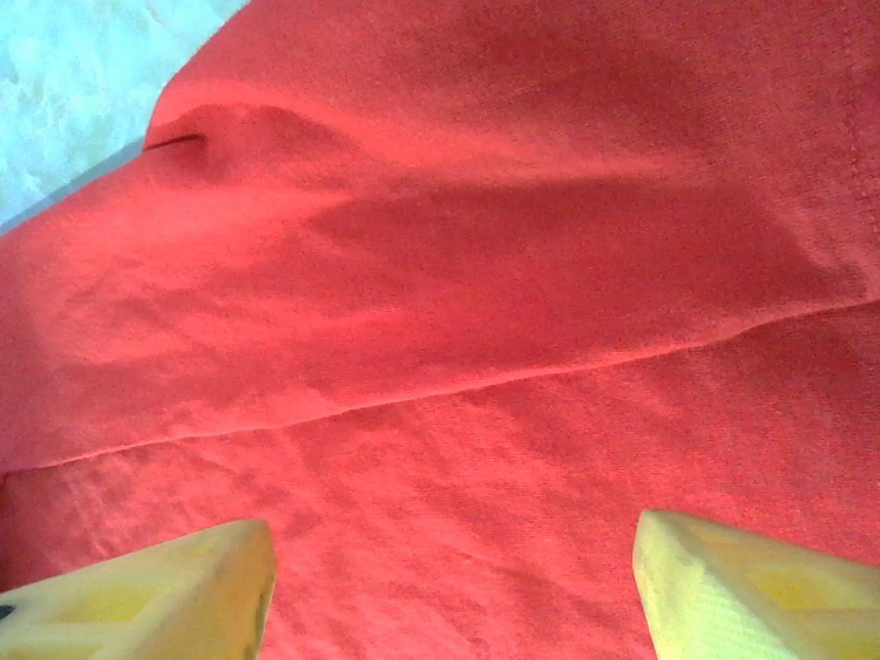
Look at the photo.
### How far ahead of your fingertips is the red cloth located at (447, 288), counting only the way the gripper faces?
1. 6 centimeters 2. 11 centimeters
1

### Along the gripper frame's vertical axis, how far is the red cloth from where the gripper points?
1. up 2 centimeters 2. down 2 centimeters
1

